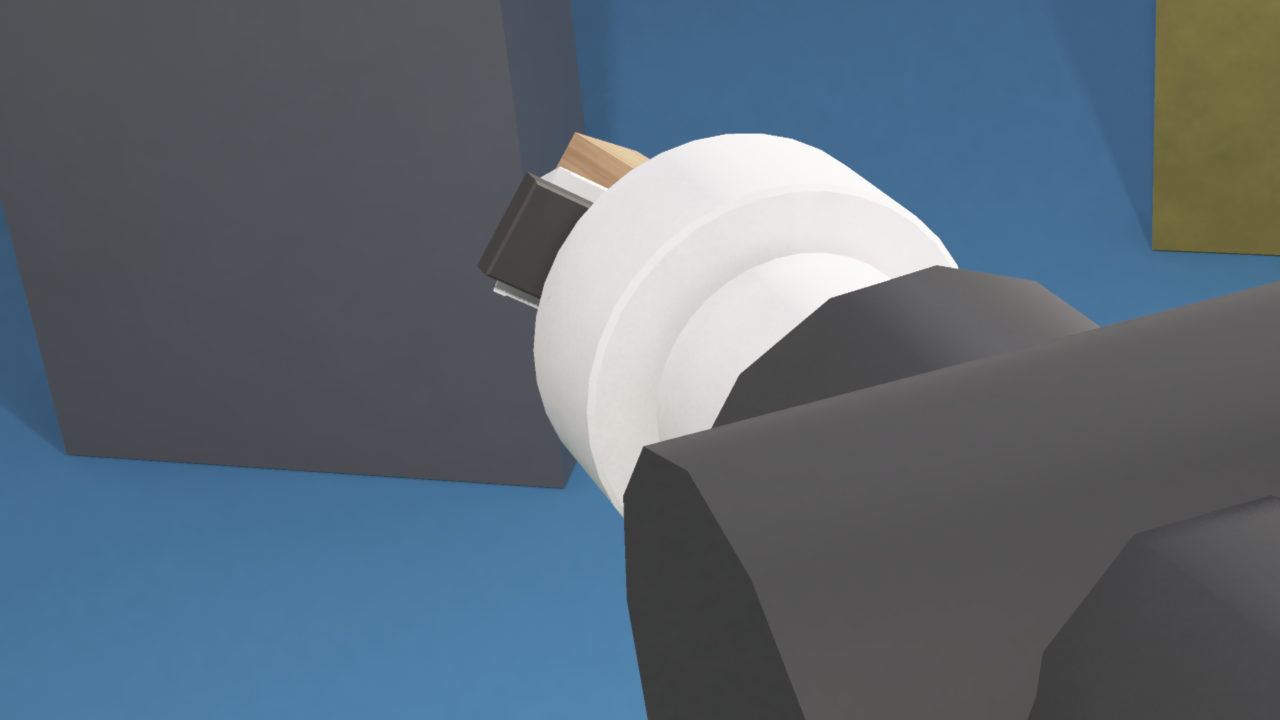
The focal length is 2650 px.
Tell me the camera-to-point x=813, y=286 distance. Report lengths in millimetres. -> It's roughly 431 millimeters from the lens.
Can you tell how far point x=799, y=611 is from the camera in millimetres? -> Point x=799, y=611 sits about 302 millimeters away.
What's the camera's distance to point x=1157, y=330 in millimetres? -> 346 millimeters or so.
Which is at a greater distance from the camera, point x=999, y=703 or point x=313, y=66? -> Point x=313, y=66 is farther.
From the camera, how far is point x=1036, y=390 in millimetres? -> Point x=1036, y=390 sits about 330 millimeters away.
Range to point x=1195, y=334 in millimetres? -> It's roughly 338 millimeters from the lens.
